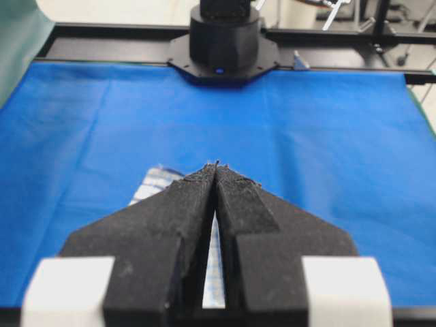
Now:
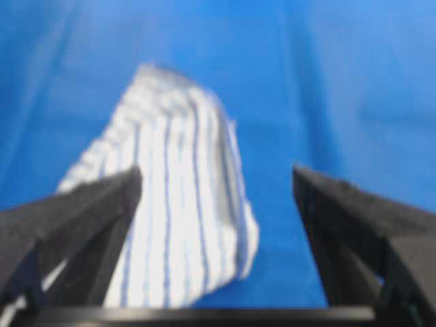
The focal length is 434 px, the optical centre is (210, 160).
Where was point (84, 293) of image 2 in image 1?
on the gripper
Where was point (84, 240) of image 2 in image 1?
on the gripper
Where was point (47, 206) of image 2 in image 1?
on the gripper
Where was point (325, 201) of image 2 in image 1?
on the gripper
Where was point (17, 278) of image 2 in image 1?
on the gripper
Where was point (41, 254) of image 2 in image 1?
on the gripper
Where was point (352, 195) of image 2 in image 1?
on the gripper
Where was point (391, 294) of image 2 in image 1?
on the gripper
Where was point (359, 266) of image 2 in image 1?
on the gripper
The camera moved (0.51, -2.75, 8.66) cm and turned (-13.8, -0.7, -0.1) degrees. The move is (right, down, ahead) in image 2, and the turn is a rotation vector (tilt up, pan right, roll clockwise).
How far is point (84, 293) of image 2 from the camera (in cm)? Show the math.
Match in image 1: it moves with the camera, so can't triangulate
Depth by eye ≈ 12.5 cm
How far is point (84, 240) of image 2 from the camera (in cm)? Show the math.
Match in image 1: it moves with the camera, so can't triangulate
Depth by eye ≈ 11.4 cm
